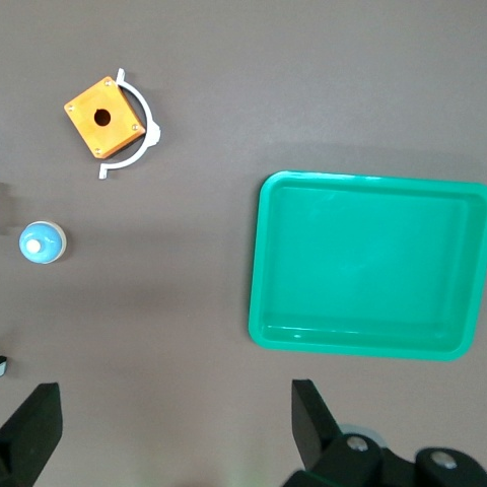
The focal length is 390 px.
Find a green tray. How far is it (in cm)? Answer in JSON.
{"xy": [369, 264], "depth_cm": 58.5}
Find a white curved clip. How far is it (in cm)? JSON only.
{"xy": [153, 132], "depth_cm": 54.8}
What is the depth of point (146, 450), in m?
0.657
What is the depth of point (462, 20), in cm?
52.2
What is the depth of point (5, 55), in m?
0.549
